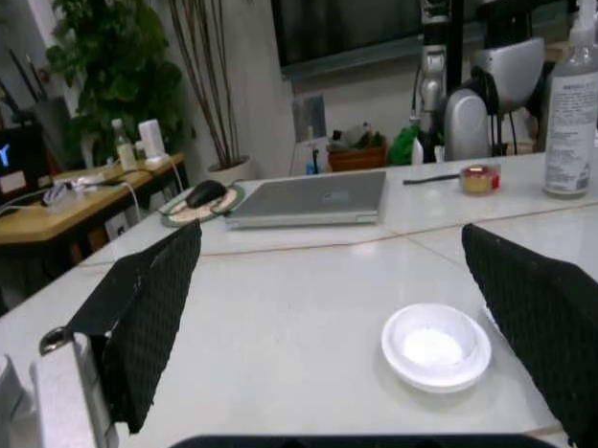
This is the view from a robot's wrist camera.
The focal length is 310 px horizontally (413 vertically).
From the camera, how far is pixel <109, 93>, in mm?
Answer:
2172 mm, roughly.
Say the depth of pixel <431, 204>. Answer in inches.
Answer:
21.3 in.
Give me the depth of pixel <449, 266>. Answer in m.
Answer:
Its depth is about 0.397 m.
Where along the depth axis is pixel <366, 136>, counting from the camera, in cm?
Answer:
Close to 205.1 cm.
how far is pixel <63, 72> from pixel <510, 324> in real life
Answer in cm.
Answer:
295.8 cm or so.
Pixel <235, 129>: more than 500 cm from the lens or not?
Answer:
no
